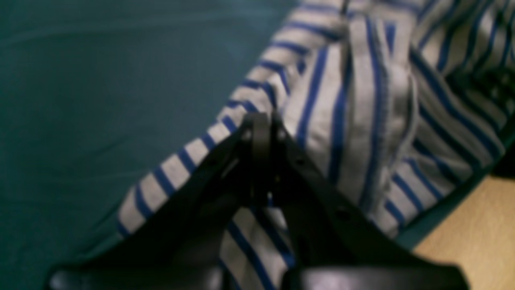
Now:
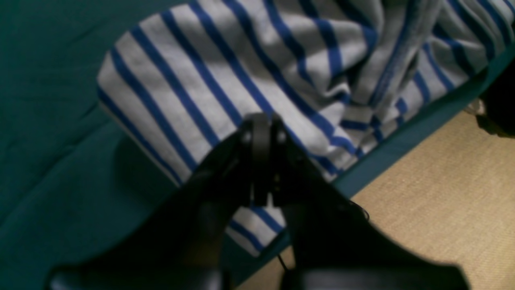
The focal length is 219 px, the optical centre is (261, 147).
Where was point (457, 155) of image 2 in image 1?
hidden
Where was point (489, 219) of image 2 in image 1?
[497, 263]
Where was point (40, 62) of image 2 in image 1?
[59, 172]
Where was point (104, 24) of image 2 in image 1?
[122, 139]
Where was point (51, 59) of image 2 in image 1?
[70, 169]
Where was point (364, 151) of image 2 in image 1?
hidden
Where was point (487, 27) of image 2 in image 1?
[465, 145]
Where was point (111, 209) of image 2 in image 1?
out of view
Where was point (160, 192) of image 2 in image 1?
out of view
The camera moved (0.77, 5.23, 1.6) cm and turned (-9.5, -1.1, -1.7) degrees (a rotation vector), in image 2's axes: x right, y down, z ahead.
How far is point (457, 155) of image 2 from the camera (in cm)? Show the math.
Same point in image 1: hidden, so can't triangulate
Depth ≈ 88.3 cm
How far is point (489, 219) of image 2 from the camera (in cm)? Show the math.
Same point in image 1: (497, 263)
Lens distortion: too large to triangulate
Depth ≈ 89.5 cm
